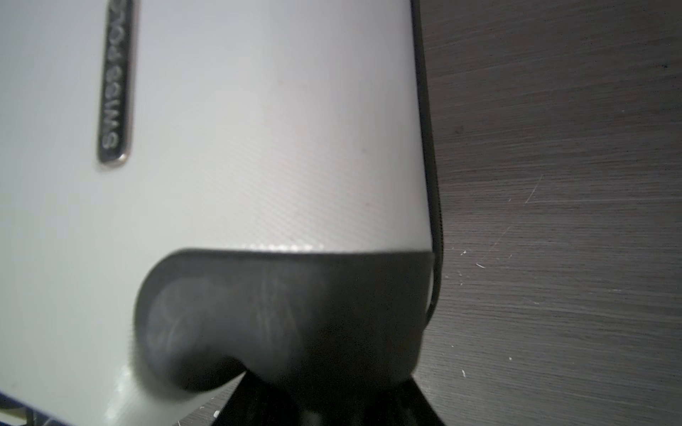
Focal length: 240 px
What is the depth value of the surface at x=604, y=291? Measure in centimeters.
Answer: 19.9 centimeters.
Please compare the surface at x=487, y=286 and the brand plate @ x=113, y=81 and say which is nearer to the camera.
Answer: The brand plate @ x=113, y=81.
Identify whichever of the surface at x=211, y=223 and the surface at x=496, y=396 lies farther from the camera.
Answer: The surface at x=496, y=396.
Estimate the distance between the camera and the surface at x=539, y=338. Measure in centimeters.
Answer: 21.1 centimeters.
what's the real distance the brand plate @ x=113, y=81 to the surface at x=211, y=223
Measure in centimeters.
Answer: 5.9 centimeters.
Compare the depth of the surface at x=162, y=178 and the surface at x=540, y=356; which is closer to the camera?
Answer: The surface at x=162, y=178.
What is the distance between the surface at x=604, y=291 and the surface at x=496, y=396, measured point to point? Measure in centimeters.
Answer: 12.4 centimeters.
